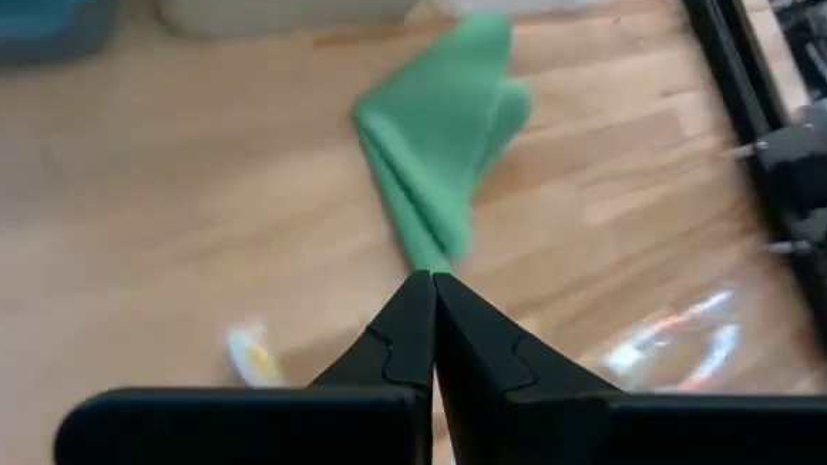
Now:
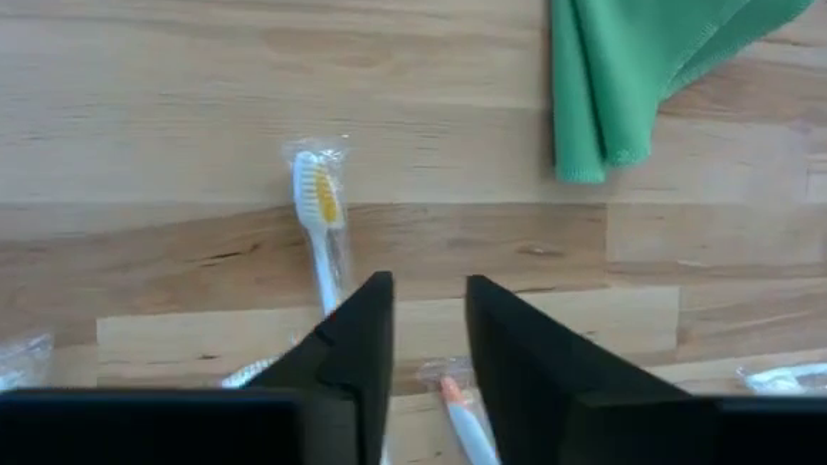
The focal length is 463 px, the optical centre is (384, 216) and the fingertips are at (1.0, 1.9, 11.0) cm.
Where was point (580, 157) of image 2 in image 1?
[429, 258]
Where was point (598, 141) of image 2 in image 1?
[437, 244]
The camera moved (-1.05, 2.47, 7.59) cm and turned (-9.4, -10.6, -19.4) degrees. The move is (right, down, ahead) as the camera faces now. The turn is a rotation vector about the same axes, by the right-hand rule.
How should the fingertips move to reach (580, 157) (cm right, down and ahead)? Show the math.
In image 1: (429, 258)
Lens distortion: small
Corrected for the turn = (429, 258) rotated by (9.4, 10.6, 19.4) degrees = (512, 211)
Disparity in x = 512 - 580 = -68 px
Pixels from centre = 512 - 384 = 128 px
Depth = (focal length * move right - pixels from centre * move ahead) / disparity = (463 * (-1.05) - 128 * 7.59) / (-68) = (-486.15 - 971.52) / (-68) = -1457.67 / (-68) = 21.4 cm
Right of the camera = (x - centre x) * depth / focal length = (580 - 384) * 21.4 / 463 = 9.1 cm
Down from the camera = (y - centre y) * depth / focal length = (157 - 216) * 21.4 / 463 = -2.7 cm
Offset = (right, down, depth) - fingertips = (9.1, -2.7, 21.4) - (1.0, 1.9, 11.0) = (8.1, -4.6, 10.4) cm
Is that point where the fingertips would close? no
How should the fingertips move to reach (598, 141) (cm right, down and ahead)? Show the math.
In image 1: (437, 244)
Lens distortion: small
Corrected for the turn = (437, 244) rotated by (9.4, 10.6, 19.4) degrees = (525, 200)
Disparity in x = 525 - 598 = -73 px
Pixels from centre = 525 - 384 = 141 px
Depth = (focal length * move right - pixels from centre * move ahead) / disparity = (463 * (-1.05) - 141 * 7.59) / (-73) = (-486.15 - 1070.19) / (-73) = -1556.34 / (-73) = 21.3 cm
Right of the camera = (x - centre x) * depth / focal length = (598 - 384) * 21.3 / 463 = 9.8 cm
Down from the camera = (y - centre y) * depth / focal length = (141 - 216) * 21.3 / 463 = -3.5 cm
Offset = (right, down, depth) - fingertips = (9.8, -3.5, 21.3) - (1.0, 1.9, 11.0) = (8.8, -5.4, 10.3) cm
Is that point where the fingertips would close? no
